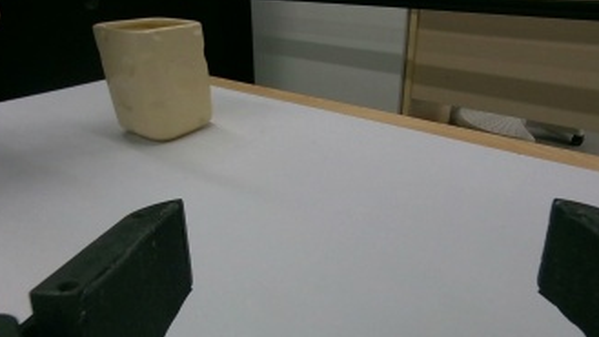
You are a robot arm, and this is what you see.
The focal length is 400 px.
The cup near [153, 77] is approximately 9.8cm in width.
